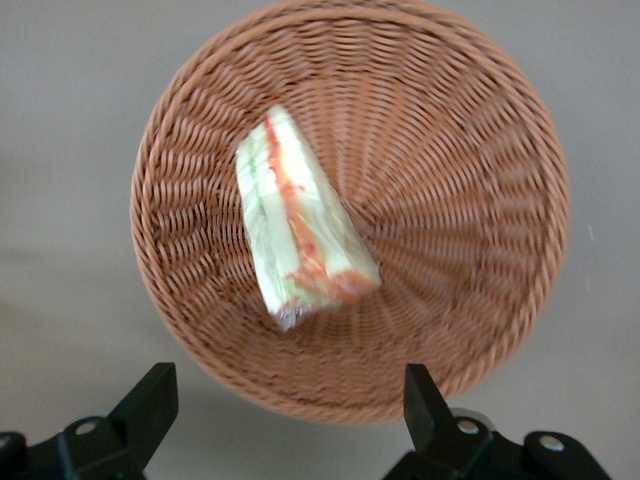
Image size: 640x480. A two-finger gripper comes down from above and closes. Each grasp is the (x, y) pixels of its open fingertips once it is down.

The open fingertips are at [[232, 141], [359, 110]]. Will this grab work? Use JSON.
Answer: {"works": false, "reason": "slips"}

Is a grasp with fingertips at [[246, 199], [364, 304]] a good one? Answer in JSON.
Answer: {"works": false, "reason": "slips"}

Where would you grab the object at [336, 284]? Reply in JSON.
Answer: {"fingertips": [[240, 292], [362, 203]]}

